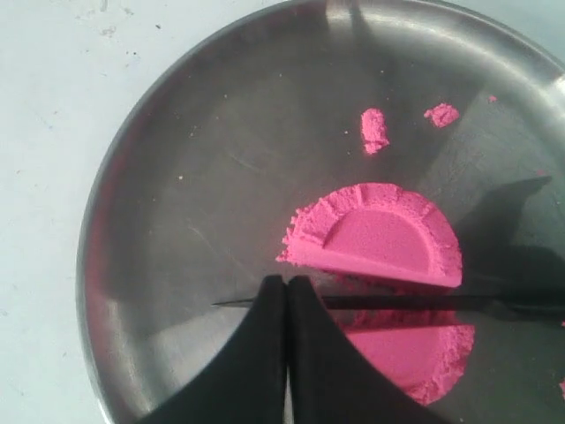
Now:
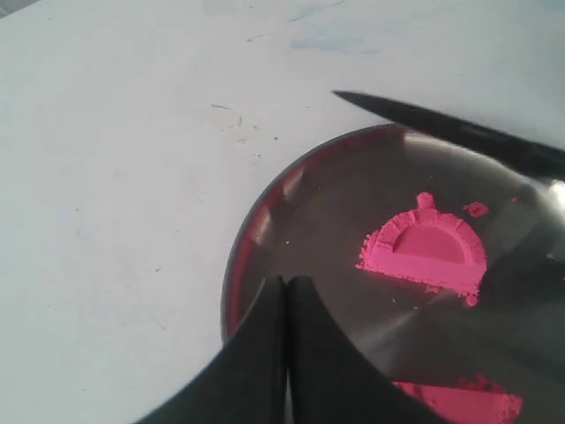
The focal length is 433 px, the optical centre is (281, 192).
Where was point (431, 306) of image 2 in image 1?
hidden
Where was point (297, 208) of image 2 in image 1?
[187, 130]
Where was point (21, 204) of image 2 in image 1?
out of view
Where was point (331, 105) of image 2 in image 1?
out of view
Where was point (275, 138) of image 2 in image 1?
[158, 26]
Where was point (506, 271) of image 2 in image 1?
[483, 204]
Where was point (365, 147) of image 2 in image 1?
[287, 33]
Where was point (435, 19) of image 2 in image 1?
out of view
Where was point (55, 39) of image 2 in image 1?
out of view
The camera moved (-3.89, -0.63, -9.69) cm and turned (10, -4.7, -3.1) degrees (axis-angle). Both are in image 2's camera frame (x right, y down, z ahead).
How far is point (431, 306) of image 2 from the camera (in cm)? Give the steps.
Match in image 1: hidden, so can't triangulate
Estimated depth: about 28.3 cm
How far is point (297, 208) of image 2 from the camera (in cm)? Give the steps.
Match in image 1: (187, 130)
Lens distortion: small
With the camera's turn undone = (187, 130) rotated by (-10, 4.7, 3.1) degrees = (226, 202)
Disparity in x = 226 - 297 = -71 px
Pixels from centre = 226 - 281 = -55 px
Depth = (focal length * move right - pixels from centre * move ahead) / disparity = (433 * (-3.89) - (-55) * (-9.69)) / (-71) = (-1684.37 - 532.95) / (-71) = -2217.32 / (-71) = 31.2 cm
